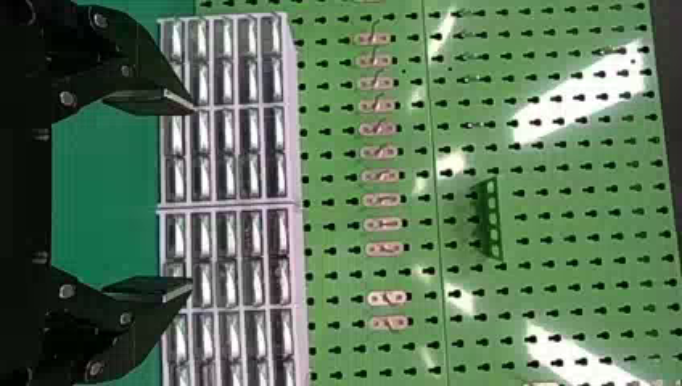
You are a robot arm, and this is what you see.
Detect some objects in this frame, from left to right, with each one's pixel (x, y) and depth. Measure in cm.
silver metal part: [174, 126]; 57.6 cm
silver metal part: [176, 243]; 56.7 cm
silver metal part: [179, 330]; 55.5 cm
silver metal part: [200, 121]; 58.2 cm
silver metal part: [201, 230]; 56.8 cm
silver metal part: [203, 283]; 55.8 cm
silver metal part: [205, 341]; 55.3 cm
silver metal part: [224, 26]; 59.1 cm
silver metal part: [225, 118]; 57.9 cm
silver metal part: [227, 272]; 55.5 cm
silver metal part: [227, 246]; 56.3 cm
silver metal part: [229, 322]; 55.8 cm
green perforated board: [517, 227]; 71.6 cm

